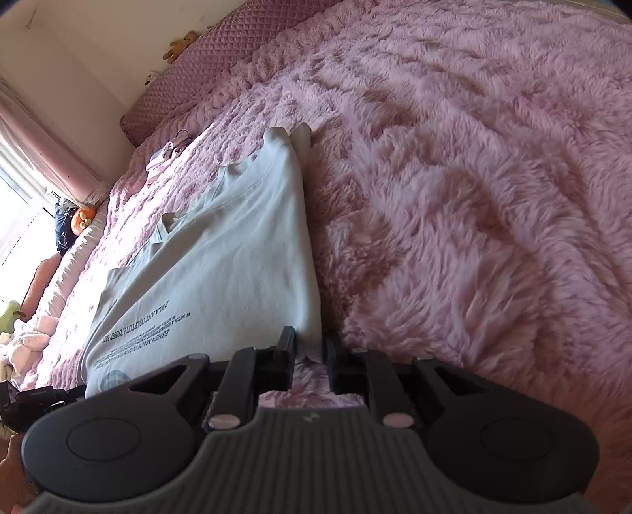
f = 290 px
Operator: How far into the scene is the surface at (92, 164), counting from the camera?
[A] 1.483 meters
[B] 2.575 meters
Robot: [A] 1.483 meters
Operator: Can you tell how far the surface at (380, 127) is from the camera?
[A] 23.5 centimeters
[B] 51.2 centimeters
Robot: [A] 23.5 centimeters
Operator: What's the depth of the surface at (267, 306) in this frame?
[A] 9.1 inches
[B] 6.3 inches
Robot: [B] 6.3 inches
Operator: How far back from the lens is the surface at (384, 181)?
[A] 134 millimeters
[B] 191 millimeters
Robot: [B] 191 millimeters
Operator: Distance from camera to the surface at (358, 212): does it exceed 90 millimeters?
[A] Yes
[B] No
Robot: [A] Yes
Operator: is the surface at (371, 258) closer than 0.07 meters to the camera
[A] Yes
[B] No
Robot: [B] No
